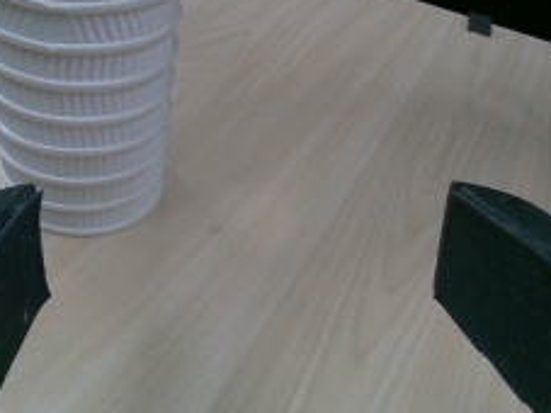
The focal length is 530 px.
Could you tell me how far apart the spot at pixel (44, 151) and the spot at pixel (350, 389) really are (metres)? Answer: 0.145 metres.
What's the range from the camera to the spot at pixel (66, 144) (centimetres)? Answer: 18.9 centimetres.
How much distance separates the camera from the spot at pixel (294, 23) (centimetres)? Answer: 44.6 centimetres.
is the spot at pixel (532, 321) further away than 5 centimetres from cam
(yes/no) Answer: Yes.
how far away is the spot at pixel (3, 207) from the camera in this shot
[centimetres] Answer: 7.8 centimetres.
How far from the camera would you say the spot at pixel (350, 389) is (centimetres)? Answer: 20.3 centimetres.
